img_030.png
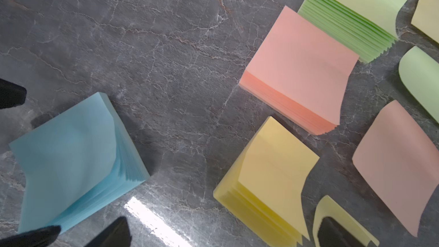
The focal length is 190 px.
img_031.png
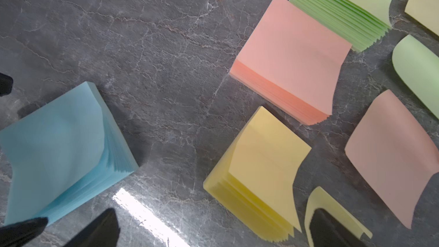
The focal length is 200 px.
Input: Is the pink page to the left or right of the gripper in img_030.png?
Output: right
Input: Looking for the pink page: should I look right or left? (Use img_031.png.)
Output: right
